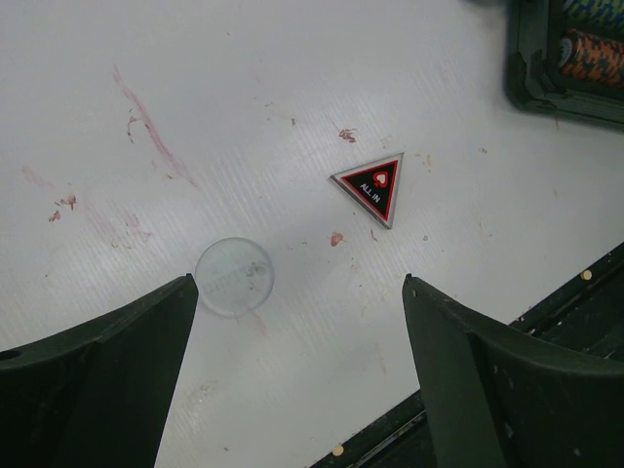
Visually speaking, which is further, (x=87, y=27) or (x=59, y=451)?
(x=87, y=27)

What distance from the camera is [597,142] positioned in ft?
1.31

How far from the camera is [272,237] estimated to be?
0.32 metres

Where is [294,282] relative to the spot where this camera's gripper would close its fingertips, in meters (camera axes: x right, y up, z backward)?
(-0.010, -0.018, -0.172)

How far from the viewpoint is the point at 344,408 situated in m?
0.33

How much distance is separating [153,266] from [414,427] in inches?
10.58

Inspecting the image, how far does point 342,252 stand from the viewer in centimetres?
33.2

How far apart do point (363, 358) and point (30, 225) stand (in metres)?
0.28

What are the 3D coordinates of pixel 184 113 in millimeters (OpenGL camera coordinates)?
(-104, 100, -305)

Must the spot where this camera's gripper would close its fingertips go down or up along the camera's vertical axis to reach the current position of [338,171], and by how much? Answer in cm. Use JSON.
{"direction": "up", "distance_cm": 7.8}

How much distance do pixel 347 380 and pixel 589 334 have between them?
265 mm

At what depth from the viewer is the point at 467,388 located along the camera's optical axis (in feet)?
0.29

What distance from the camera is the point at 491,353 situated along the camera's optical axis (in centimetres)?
7.6

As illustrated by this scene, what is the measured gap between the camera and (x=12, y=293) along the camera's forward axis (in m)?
0.27

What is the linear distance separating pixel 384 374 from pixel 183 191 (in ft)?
0.76

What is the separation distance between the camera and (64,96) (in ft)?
0.94

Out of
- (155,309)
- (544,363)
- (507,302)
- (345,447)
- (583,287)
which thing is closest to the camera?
(544,363)

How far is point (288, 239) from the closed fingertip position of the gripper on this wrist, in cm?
17.4

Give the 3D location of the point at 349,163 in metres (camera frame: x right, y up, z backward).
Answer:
(0.031, 0.066, -0.336)

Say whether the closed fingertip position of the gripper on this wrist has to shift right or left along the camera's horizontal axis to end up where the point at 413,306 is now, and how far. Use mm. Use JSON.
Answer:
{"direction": "right", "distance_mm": 41}

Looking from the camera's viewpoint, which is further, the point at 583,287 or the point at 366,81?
the point at 583,287

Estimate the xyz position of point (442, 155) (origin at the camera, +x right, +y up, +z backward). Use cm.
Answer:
(12.0, 7.8, -35.7)

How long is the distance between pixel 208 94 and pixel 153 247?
131mm

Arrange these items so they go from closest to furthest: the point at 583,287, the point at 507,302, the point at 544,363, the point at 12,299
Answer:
1. the point at 544,363
2. the point at 12,299
3. the point at 507,302
4. the point at 583,287

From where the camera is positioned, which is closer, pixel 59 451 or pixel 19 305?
pixel 59 451

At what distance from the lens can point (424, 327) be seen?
0.12 meters

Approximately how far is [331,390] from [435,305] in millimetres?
243
